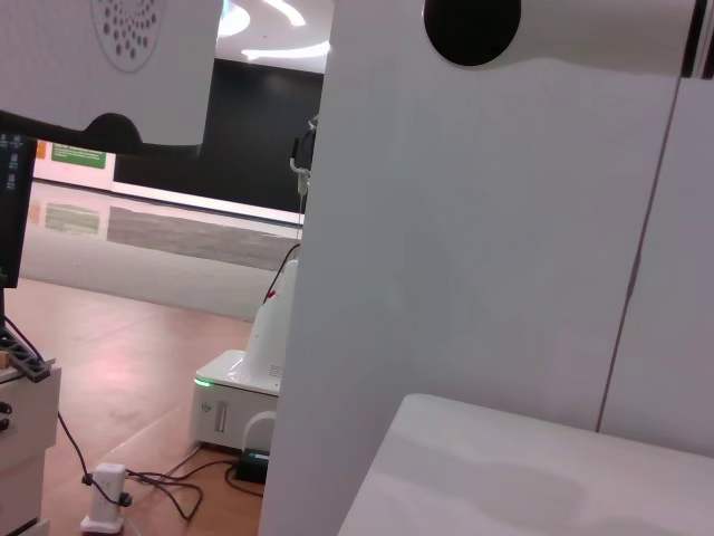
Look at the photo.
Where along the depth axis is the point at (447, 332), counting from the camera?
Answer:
79.2 centimetres
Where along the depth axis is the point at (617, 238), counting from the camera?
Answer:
73.5 centimetres
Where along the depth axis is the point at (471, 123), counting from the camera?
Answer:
75.8 centimetres
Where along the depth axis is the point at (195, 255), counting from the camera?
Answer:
503.5 centimetres
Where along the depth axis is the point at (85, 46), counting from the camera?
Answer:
21.1 centimetres
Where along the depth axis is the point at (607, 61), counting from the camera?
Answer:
71.9 centimetres
